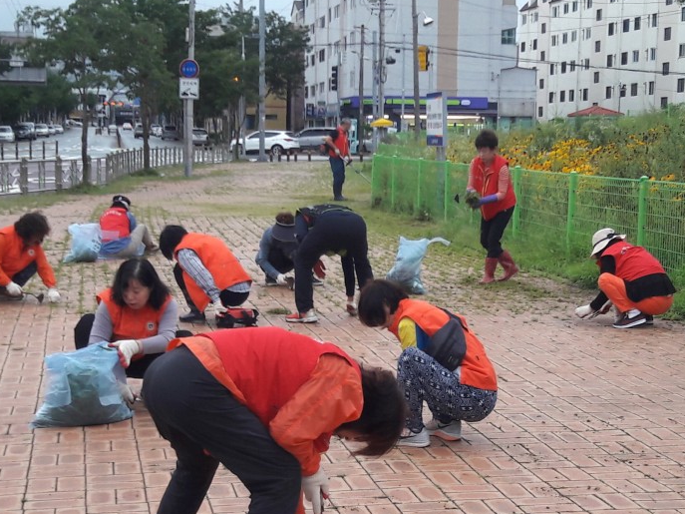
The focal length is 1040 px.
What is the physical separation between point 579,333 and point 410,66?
5866cm

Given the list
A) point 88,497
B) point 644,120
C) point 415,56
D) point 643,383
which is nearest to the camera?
point 88,497

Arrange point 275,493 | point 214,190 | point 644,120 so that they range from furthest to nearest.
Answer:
point 214,190 > point 644,120 > point 275,493

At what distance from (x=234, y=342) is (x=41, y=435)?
9.62 feet

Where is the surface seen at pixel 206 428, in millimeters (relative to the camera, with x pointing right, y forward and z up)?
(-439, 3348, -555)

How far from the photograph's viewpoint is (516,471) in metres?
5.37

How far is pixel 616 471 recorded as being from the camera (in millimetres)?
5348

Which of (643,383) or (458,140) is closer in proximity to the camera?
(643,383)

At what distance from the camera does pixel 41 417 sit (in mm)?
6050

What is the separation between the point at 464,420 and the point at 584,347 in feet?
9.95

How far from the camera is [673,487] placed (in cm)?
509

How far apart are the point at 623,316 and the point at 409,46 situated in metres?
56.9

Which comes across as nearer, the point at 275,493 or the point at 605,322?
the point at 275,493

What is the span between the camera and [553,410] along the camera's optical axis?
6.58 meters

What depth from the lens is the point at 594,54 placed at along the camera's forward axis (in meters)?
71.0

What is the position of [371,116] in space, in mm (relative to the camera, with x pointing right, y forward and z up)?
(1827, 65577, 8887)

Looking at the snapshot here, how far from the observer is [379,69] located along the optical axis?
50.3 m

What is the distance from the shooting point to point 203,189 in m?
27.1

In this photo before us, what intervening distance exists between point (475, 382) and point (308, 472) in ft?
7.15

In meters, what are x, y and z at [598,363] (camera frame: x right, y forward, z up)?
(1.96, 7.94, -0.82)

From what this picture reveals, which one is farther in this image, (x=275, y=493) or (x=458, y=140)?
(x=458, y=140)

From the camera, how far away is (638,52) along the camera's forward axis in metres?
65.5

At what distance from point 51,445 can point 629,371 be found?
13.9 ft
